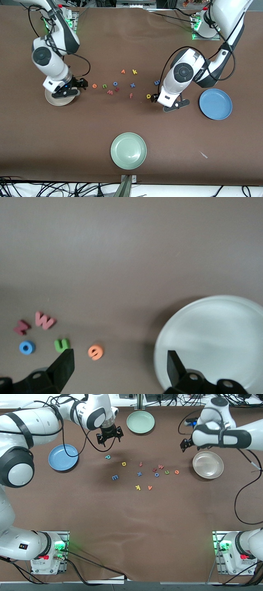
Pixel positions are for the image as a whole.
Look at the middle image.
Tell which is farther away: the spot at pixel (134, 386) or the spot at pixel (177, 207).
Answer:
spot at pixel (134, 386)
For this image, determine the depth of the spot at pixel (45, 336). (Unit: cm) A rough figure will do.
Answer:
30
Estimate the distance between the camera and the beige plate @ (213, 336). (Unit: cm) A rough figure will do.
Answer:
27
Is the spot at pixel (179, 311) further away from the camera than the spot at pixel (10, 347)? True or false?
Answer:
false
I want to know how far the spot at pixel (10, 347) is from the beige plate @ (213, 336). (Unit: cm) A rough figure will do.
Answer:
37
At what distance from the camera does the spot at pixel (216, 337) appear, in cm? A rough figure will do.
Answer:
27
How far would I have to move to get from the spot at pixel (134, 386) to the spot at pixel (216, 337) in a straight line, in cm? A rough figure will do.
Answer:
17
